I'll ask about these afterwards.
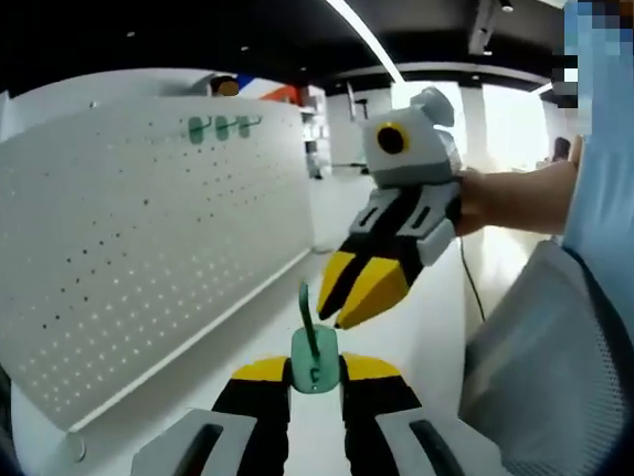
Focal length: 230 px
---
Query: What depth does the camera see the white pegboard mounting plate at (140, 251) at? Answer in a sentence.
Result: The camera is 24.2cm from the white pegboard mounting plate at (140, 251).
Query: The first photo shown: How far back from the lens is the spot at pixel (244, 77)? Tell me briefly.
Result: The depth is 318.6cm.
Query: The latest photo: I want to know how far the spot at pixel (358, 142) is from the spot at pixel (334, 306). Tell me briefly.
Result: Close to 527.7cm.
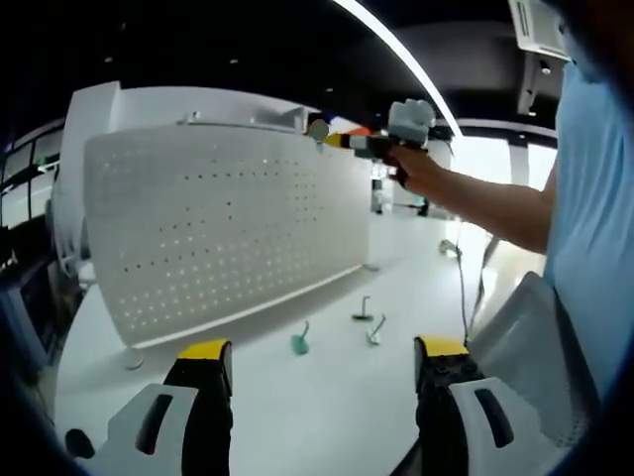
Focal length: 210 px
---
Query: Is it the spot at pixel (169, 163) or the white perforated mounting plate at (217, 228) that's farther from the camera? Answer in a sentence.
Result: The white perforated mounting plate at (217, 228) is the more distant one.
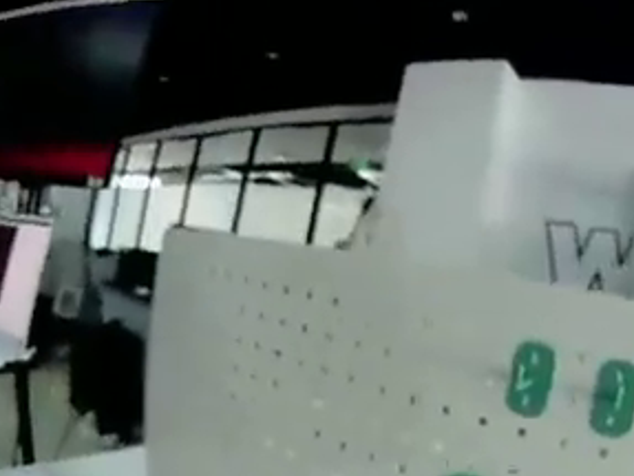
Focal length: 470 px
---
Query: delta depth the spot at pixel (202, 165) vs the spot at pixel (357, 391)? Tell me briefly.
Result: by 516.7cm
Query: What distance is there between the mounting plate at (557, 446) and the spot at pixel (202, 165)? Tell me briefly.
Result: Approximately 557.4cm.
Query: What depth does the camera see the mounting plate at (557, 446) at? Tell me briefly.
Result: 22.3cm.
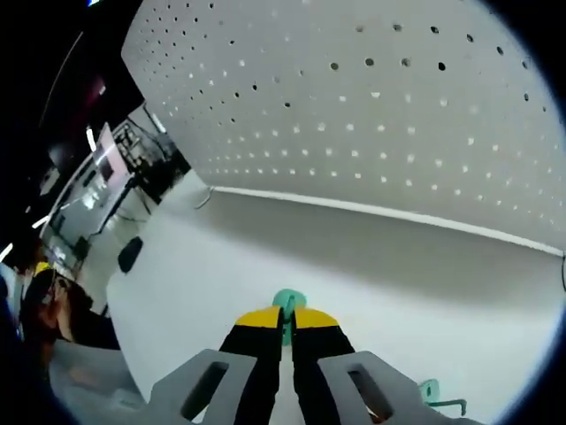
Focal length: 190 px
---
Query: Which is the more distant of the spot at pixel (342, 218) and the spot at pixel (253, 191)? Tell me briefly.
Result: It's the spot at pixel (253, 191).
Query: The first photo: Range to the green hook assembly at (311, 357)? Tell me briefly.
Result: Approximately 10.1cm.
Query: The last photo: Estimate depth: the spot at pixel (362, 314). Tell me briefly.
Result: Looks like 13.4cm.
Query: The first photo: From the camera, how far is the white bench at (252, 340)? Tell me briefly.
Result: Close to 32.3cm.
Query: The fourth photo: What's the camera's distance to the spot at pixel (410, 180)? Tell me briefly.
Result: 13.7cm, roughly.
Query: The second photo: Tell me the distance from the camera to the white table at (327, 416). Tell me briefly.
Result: I'd say 18.9cm.
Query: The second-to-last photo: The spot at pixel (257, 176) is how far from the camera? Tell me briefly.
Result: Roughly 484.7cm.
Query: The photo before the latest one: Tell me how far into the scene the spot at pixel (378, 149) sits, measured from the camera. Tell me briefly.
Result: Close to 395.8cm.
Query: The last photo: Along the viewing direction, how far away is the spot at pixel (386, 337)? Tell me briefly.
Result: The spot at pixel (386, 337) sits about 11.3cm away.
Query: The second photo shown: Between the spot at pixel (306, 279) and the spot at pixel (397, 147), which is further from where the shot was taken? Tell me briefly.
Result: The spot at pixel (306, 279) is further away.
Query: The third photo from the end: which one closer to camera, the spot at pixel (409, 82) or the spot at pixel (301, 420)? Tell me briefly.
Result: The spot at pixel (301, 420) is the nearer one.
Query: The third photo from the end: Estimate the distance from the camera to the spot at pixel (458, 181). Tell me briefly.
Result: It's 26.0cm away.
